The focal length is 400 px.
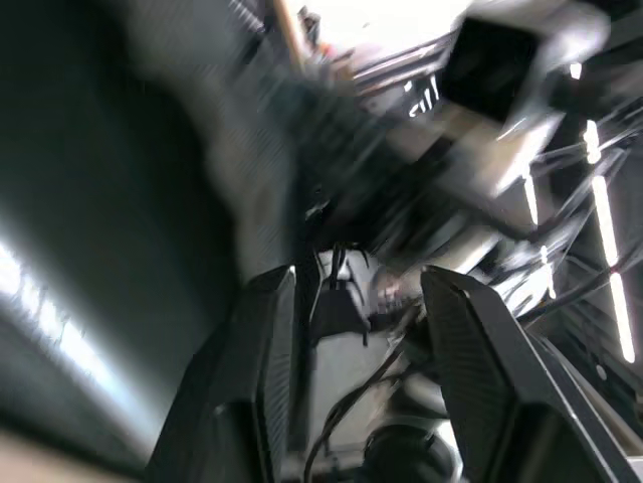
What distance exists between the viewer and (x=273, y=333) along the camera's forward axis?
0.072 meters

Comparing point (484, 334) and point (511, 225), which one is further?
point (511, 225)

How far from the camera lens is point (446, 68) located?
0.151 meters

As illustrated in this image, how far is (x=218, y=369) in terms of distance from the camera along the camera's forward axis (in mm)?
65

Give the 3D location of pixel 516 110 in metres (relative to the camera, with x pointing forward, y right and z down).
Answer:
(0.143, 0.072, -0.048)

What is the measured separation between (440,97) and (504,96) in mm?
24

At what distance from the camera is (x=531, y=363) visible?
63mm

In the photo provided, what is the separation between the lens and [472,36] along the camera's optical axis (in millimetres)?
142

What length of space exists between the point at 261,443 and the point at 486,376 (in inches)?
1.51

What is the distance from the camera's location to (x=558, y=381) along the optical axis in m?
0.062

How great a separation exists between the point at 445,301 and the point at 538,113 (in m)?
0.107

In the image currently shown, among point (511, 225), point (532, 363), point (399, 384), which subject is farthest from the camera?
point (399, 384)

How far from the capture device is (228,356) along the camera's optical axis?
6.7cm

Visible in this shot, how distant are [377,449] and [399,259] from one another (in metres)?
0.175

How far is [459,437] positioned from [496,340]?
24mm

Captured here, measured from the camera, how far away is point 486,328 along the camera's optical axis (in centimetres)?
6.9

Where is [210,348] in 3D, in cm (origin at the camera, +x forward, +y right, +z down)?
(7.0, -2.0, 1.9)

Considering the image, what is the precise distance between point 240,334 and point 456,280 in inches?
1.84

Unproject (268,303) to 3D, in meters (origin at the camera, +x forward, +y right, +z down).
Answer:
(0.079, -0.011, 0.013)

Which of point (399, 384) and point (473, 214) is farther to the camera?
point (399, 384)

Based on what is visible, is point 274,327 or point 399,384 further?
point 399,384

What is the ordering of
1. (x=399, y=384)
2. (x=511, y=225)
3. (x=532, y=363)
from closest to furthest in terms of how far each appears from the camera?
(x=532, y=363), (x=511, y=225), (x=399, y=384)

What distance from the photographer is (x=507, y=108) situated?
0.475 feet
